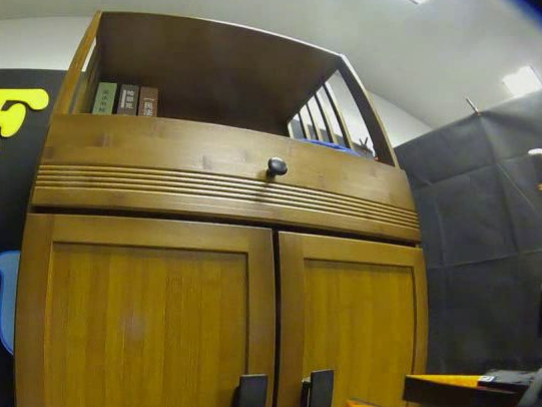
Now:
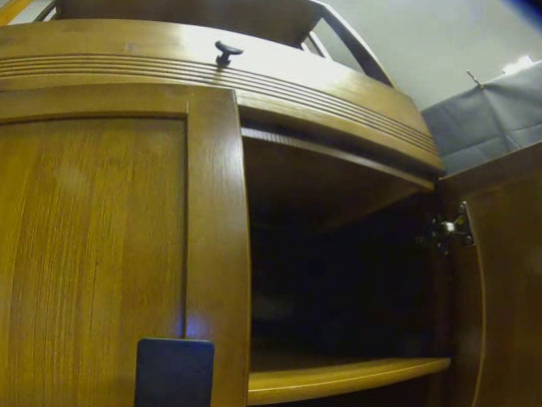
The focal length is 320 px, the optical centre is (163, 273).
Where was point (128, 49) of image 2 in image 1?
[203, 165]
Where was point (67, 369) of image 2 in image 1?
[193, 391]
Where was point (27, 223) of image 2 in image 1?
[166, 313]
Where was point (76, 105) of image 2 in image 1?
[184, 230]
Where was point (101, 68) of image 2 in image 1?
[190, 188]
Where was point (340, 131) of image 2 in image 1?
[343, 229]
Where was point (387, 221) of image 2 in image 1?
hidden
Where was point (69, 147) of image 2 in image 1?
[184, 263]
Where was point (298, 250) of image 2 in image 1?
hidden
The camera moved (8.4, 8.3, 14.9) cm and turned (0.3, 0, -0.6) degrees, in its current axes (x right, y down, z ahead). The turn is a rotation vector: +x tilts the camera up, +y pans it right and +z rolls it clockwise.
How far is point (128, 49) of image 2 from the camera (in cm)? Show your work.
In image 1: (203, 165)
Lens distortion: too large to triangulate
Estimated depth ≈ 22.2 cm
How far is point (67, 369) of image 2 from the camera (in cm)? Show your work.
In image 1: (193, 391)
Lens distortion: too large to triangulate
Estimated depth ≈ 16.7 cm
